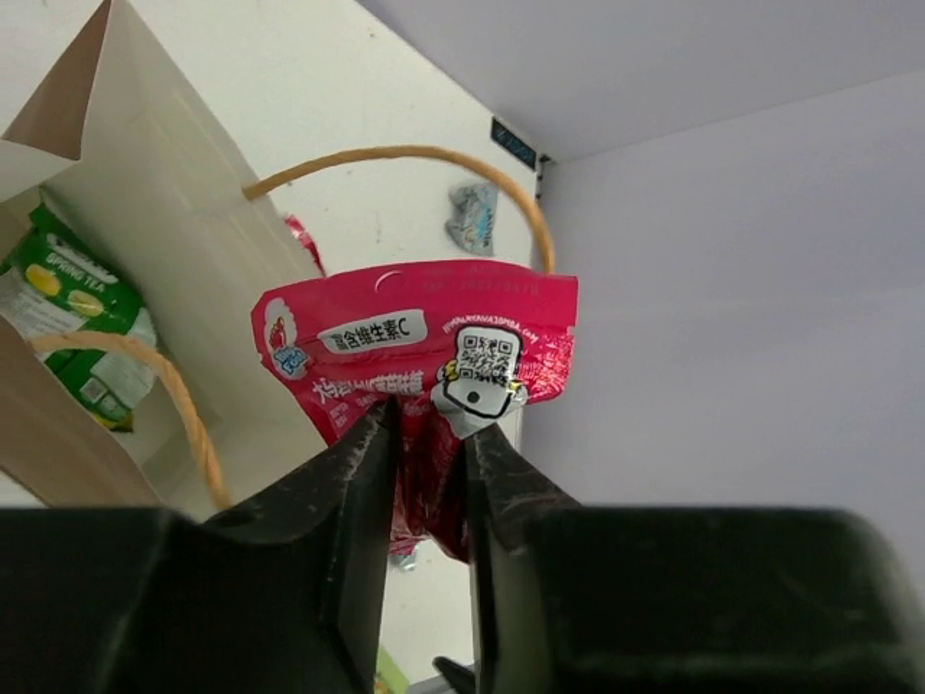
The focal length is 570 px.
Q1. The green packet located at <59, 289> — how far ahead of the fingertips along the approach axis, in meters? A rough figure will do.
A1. approx. 0.14 m

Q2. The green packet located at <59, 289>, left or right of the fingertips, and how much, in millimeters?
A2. 211 mm to the left

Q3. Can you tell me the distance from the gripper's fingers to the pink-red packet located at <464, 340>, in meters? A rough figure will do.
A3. approx. 0.03 m

